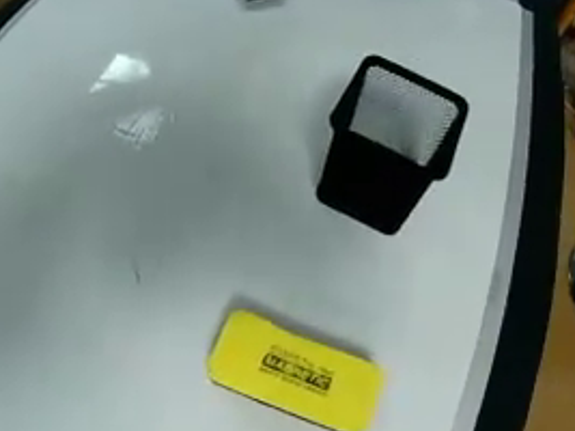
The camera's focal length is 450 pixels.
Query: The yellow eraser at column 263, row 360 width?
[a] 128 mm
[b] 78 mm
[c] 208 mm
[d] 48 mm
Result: [d]
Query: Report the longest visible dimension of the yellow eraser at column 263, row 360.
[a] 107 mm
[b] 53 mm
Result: [a]
